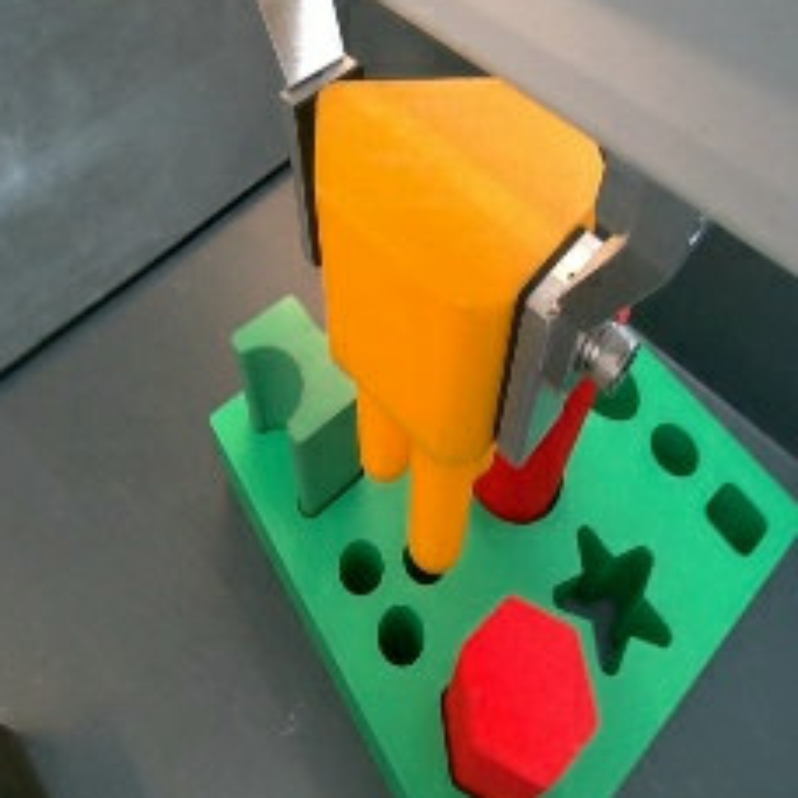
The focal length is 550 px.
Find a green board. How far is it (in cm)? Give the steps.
Position in the image: (649, 470)
Opposite edges: (331, 667), (744, 451)
Size in pixels = √((744 − 331)² + (667 − 451)²) = 466 px
Physical size ≈ 23.8 cm
Distance from the camera = focal length × physical size ÷ size in pixels = 550 × 23.8 ÷ 466 = 28.1 cm
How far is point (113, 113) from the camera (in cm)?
39.4
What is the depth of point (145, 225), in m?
0.404
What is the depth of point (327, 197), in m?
0.124
